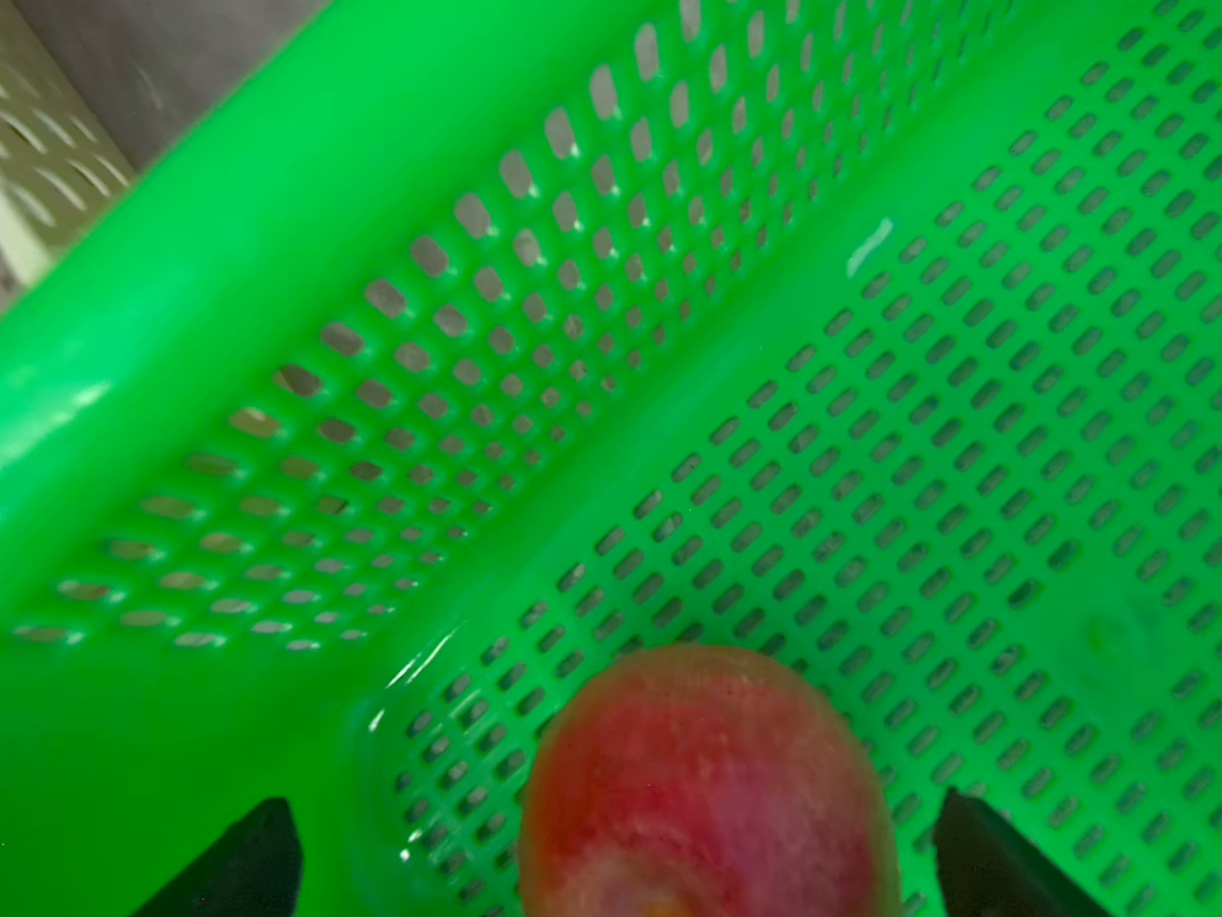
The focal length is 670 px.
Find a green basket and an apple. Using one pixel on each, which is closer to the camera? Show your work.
Green basket: at (198, 281), depth: about 7.5 cm
Apple: at (704, 853), depth: about 9.6 cm
Comparison: 7.5 < 9.6
Answer: green basket
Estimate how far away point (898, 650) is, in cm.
14.5
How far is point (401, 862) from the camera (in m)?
0.147
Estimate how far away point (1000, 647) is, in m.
0.144
